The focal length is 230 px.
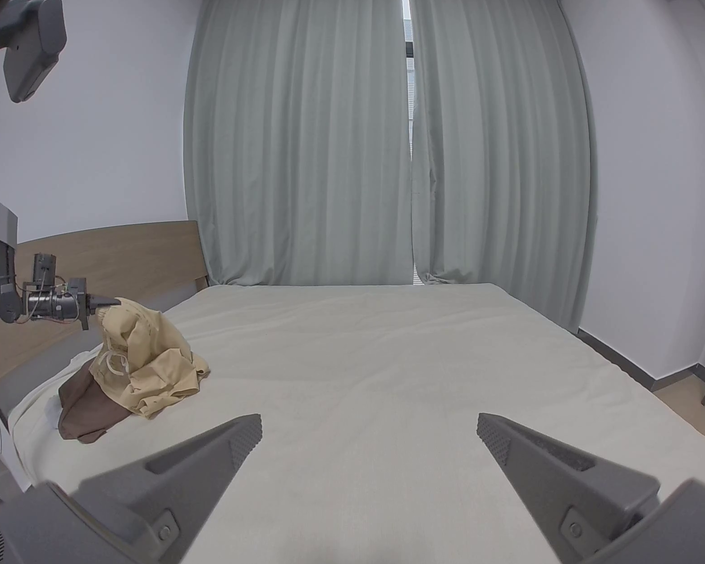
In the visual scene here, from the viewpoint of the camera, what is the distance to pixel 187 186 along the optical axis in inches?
54.26

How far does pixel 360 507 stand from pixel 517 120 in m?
1.894

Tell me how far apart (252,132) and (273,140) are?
0.635 feet

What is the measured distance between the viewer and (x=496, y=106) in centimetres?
108.8

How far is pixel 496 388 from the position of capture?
1.500 ft

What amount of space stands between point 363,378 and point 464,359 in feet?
0.975

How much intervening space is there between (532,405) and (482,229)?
3.901ft

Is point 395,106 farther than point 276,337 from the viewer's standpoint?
Yes

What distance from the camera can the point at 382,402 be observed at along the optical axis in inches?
18.08

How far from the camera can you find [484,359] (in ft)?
1.928

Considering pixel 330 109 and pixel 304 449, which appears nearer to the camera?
pixel 304 449

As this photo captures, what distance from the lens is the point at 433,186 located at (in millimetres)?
1287

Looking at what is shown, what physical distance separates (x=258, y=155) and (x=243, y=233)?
0.505m

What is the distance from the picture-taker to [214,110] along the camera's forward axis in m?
1.246

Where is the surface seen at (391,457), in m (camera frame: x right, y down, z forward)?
(0.062, 0.291, 0.323)

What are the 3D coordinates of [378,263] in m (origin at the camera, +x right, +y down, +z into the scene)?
(0.162, -0.114, 1.463)

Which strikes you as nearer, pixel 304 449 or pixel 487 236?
pixel 304 449

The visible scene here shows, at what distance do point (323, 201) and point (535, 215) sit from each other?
1.333 meters

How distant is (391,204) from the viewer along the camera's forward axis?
1.350m

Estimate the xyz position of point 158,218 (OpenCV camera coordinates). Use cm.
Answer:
(-119.7, -40.8, 119.3)

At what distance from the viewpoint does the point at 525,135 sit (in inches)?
43.28

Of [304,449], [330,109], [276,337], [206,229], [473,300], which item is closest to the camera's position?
[304,449]

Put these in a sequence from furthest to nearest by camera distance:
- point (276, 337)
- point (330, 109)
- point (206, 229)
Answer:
point (206, 229), point (330, 109), point (276, 337)
